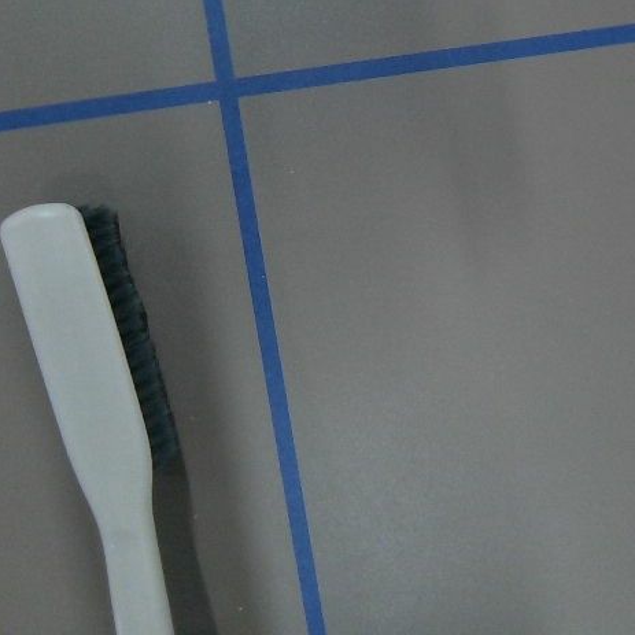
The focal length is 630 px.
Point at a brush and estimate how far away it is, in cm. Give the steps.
Location: (84, 313)
Opposite edges: (51, 203), (165, 588)
Size in pixels = √((165 − 51)² + (588 − 203)²) = 402 px
True size ≈ 18.9 cm
Distance from the camera = focal length × true size / size in pixels = 630 × 18.9 / 402 = 29.6 cm
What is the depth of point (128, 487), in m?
0.298
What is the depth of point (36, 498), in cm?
35.2
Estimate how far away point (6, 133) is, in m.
0.338
